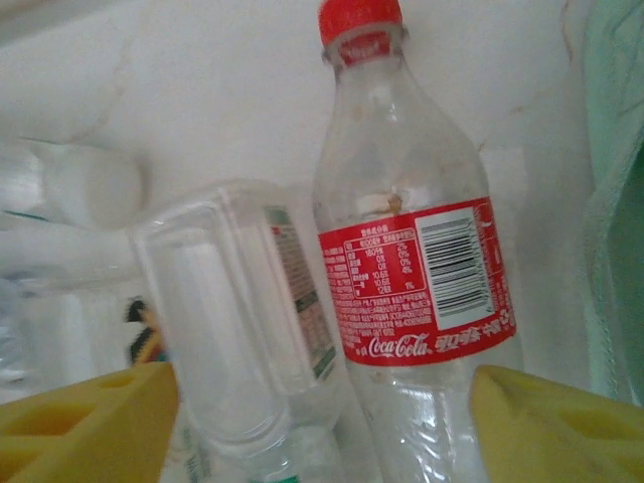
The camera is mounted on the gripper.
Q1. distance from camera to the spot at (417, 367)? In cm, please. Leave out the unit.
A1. 12.1

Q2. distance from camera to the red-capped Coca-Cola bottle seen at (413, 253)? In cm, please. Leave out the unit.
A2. 11.6

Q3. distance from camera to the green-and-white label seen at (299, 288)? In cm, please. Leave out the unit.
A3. 15.7

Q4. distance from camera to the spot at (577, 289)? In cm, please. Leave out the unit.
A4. 15.7

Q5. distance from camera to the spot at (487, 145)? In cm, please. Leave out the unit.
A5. 16.3

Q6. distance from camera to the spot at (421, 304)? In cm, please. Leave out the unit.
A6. 11.8

